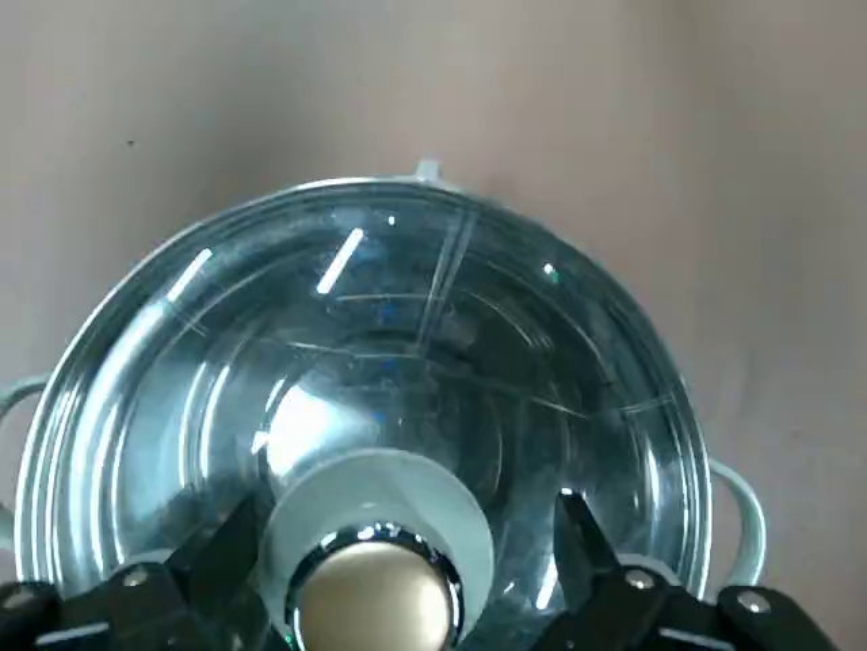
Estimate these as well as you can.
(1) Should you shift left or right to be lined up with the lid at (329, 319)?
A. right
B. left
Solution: B
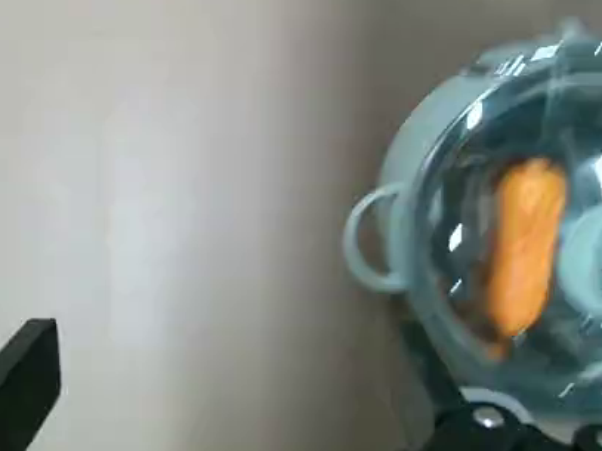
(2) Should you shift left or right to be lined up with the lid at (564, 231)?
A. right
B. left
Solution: A
